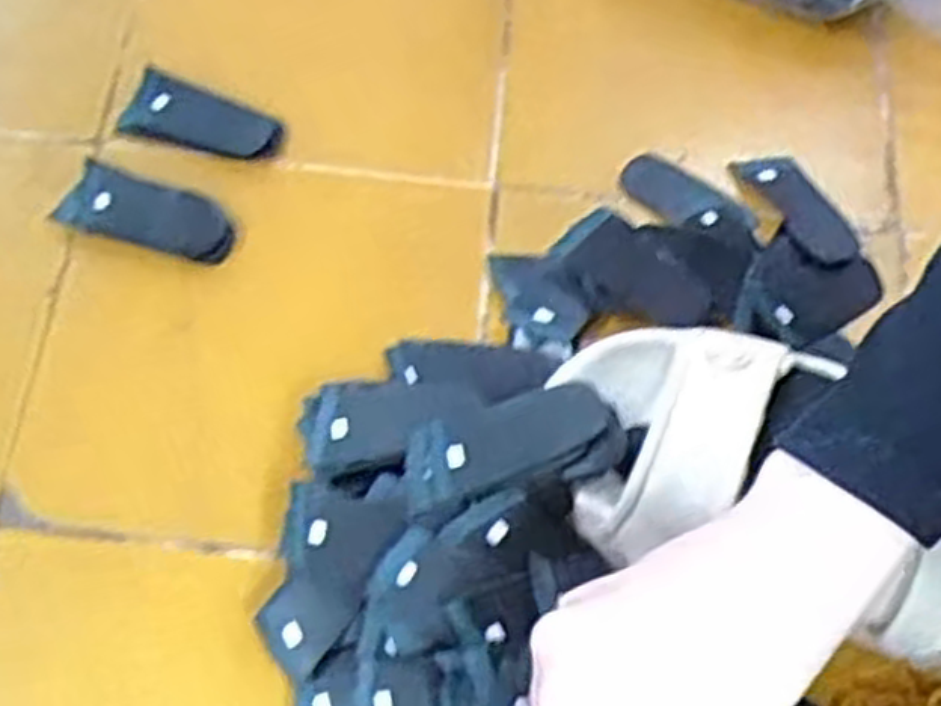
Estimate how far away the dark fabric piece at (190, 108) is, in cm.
57.2
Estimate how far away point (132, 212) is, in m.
0.537
